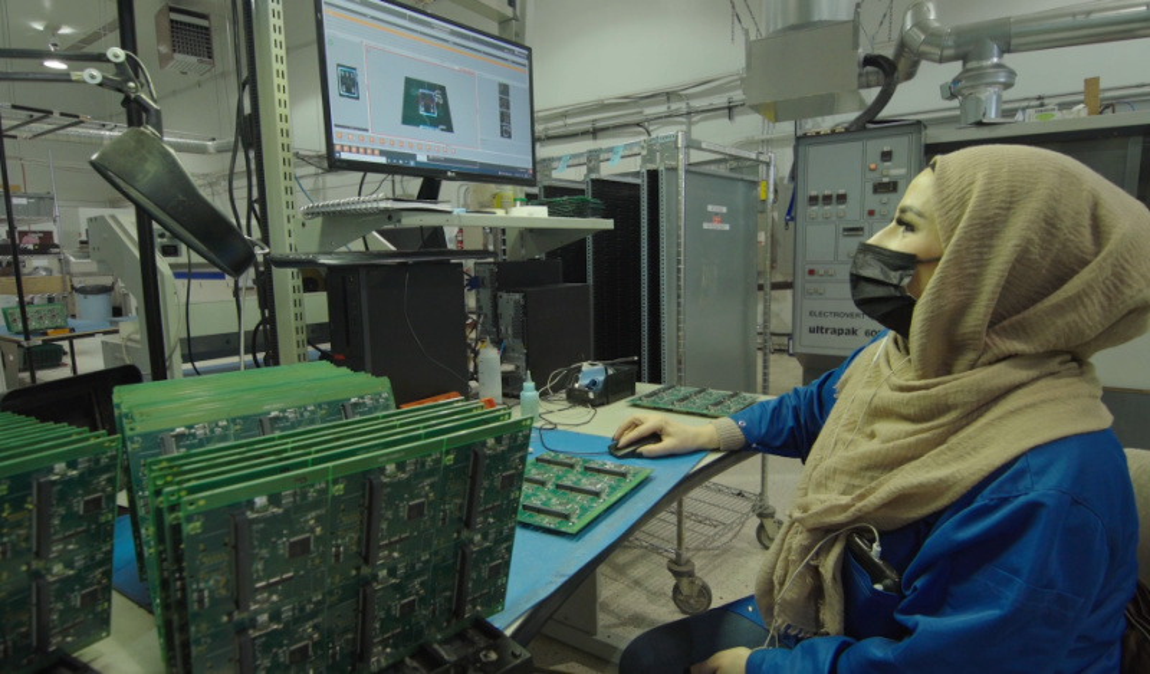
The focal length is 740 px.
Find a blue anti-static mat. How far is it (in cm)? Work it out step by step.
Pixel: (531, 542)
Edges: (117, 585), (699, 460)
Span in pixels = √((699 - 117)² + (585 - 460)²) = 595 px
Real span ≈ 85.0 cm
Depth = focal length × real span / span in pixels = 740 × 85.0 / 595 = 105.7 cm
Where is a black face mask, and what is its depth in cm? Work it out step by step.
Pixel: (884, 286)
Edges: (871, 245), (903, 338)
Span in pixels = √((903 - 871)² + (338 - 245)²) = 98 px
Real span ≈ 14.6 cm
Depth = focal length × real span / span in pixels = 740 × 14.6 / 98 = 110.2 cm
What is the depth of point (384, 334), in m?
1.414
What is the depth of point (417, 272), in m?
1.463
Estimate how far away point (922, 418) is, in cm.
98.5
